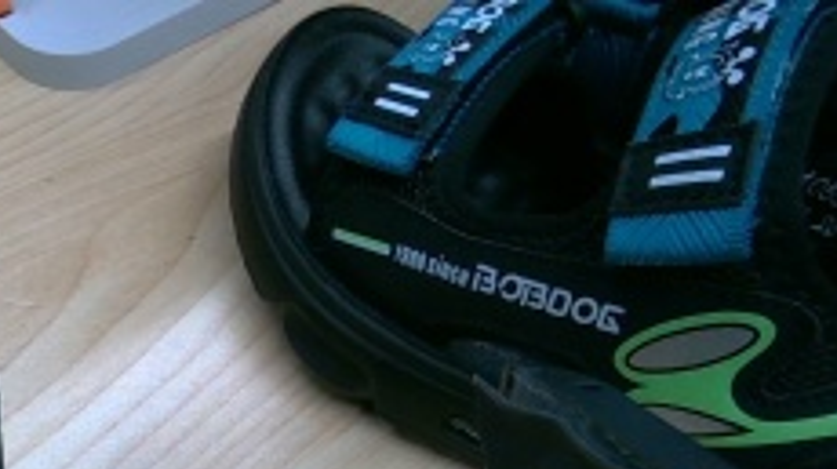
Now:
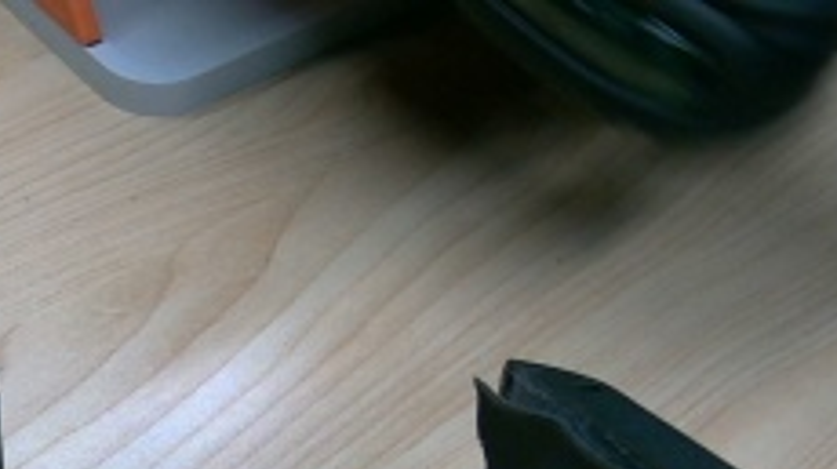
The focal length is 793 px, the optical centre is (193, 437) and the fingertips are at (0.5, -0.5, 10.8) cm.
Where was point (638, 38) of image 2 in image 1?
out of view
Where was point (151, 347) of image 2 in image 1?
[64, 339]
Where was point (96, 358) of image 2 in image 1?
[7, 353]
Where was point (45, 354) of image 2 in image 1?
out of view
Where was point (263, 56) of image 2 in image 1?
[187, 20]
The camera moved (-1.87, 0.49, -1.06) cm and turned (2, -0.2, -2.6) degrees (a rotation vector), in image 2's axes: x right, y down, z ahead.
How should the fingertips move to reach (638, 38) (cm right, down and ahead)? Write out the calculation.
Match in image 1: out of view, so can't triangulate
Estimated depth: about 16.3 cm
Right of the camera: about 9.3 cm
Down from the camera: about -8.3 cm
Offset = (right, down, depth) - fingertips = (9.3, -8.3, 16.3) - (0.5, -0.5, 10.8) = (8.8, -7.8, 5.5) cm
If I closed now, would that point be between the fingertips? no
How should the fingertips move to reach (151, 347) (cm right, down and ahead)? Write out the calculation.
Match in image 1: (64, 339)
Lens distortion: small
Without the rotation = (64, 339) rotated by (-2, 0.2, 2.6) degrees = (71, 361)
Parallax in x = 71 - 151 = -80 px
Pixels from centre = 71 - 193 = -122 px
Depth = (focal length * move right - pixels from centre * move ahead) / parallax = (793 * (-1.87) - (-122) * (-1.06)) / (-80) = (-1482.91 - 129.32) / (-80) = -1612.23 / (-80) = 20.2 cm
Right of the camera = (x - centre x) * depth / focal length = (151 - 193) * 20.2 / 793 = -1.1 cm
Down from the camera = (y - centre y) * depth / focal length = (347 - 437) * 20.2 / 793 = -2.3 cm
Offset = (right, down, depth) - fingertips = (-1.1, -2.3, 20.2) - (0.5, -0.5, 10.8) = (-1.6, -1.8, 9.4) cm
If I closed now, would that point be between the fingertips? no
